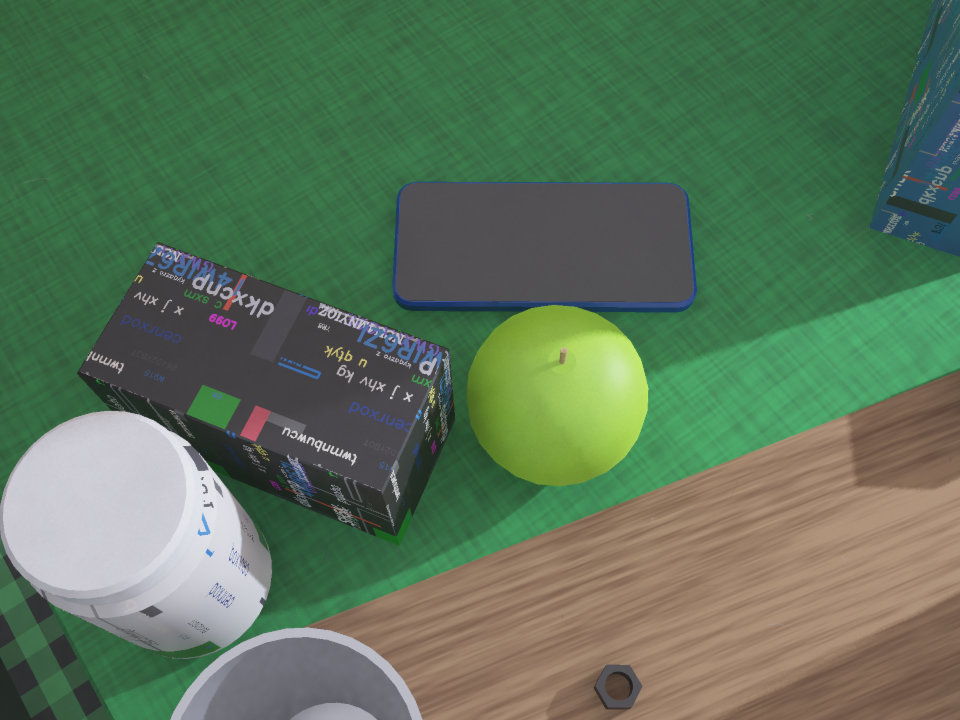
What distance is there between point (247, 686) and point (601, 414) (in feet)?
0.527

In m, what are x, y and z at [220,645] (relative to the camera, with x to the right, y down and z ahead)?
(-0.103, 0.113, 0.401)

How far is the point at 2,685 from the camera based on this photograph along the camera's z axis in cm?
100.5

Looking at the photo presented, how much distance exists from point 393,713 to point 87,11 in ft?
1.353

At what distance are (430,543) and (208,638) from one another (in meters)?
0.098

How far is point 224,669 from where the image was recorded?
328mm

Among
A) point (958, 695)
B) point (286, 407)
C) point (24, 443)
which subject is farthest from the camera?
point (24, 443)

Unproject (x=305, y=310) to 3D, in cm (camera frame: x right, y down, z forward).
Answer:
(-6.7, -1.9, 38.8)

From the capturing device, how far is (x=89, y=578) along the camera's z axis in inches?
11.99

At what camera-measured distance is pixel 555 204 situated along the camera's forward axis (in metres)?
0.488

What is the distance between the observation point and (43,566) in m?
0.306

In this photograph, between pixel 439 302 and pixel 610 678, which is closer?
pixel 610 678

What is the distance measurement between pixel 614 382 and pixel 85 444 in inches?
7.51

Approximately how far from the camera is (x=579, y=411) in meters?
0.384

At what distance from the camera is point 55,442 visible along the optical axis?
1.058 feet

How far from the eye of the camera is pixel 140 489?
31.6cm

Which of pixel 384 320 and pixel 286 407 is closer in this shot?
pixel 286 407
